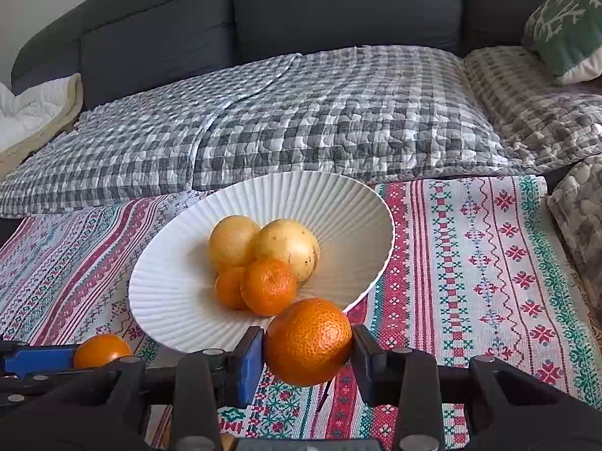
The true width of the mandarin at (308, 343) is 3.2 centimetres.
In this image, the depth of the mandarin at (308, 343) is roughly 12.5 centimetres.
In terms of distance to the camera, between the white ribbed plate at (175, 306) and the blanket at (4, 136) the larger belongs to the blanket.
